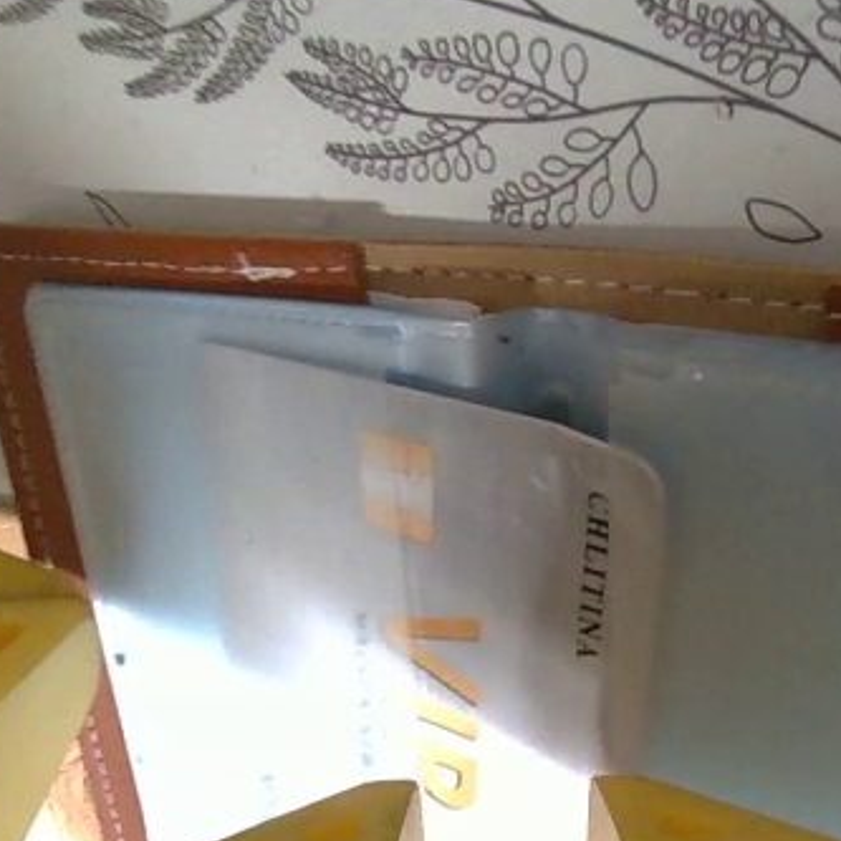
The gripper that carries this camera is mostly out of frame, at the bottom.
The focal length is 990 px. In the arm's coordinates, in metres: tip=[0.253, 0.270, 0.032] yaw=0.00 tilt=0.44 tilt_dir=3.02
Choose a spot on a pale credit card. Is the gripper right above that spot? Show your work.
Pale credit card: pixel (438, 574)
Going straight down, the gripper lands at: (554, 746)
Error right in the picture ≈ -0.013 m
Error up in the picture ≈ 0.017 m
Picture right, in the arm's axes = (cos(yaw), sin(yaw)) = (cos(0.00), sin(0.00)) = (1.000, 0.000)
Picture up, in the arm's axes = (-sin(yaw), cos(yaw)) = (0.000, 1.000)
Move = error right × picture right + error up × picture up = -0.013 × (1.000, 0.000) + 0.017 × (0.000, 1.000) = (-0.013, 0.017) m
Goal = tip + move = (0.253, 0.270) + (-0.013, 0.017) = (0.240, 0.287) m
Distance to move = √((-0.013)² + 0.017²) = 0.021 m
Lined up (within 0.02 m)? 0.021 ≥ 0.02, so no
